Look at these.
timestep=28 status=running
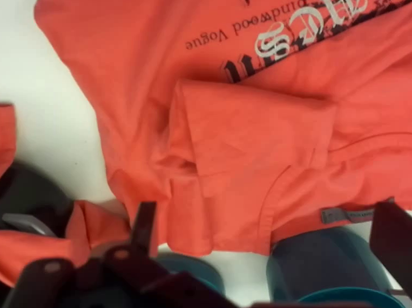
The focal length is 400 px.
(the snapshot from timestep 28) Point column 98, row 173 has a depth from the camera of 36.3cm.
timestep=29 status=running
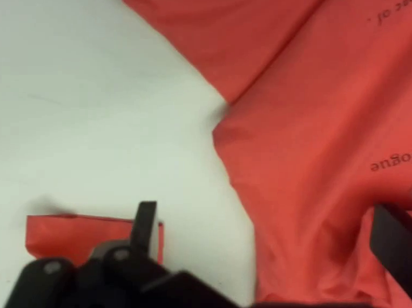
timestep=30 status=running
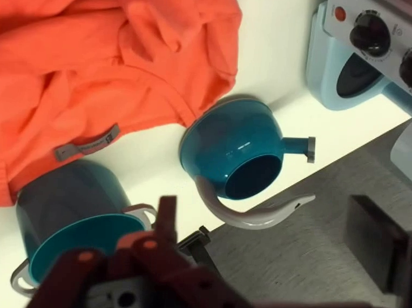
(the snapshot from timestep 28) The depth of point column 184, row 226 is 37.4cm.
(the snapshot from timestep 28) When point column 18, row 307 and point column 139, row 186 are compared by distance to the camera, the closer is point column 18, row 307.
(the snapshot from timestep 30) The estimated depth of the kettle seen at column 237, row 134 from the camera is 41.9cm.
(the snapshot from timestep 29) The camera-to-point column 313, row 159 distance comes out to 26.6cm.
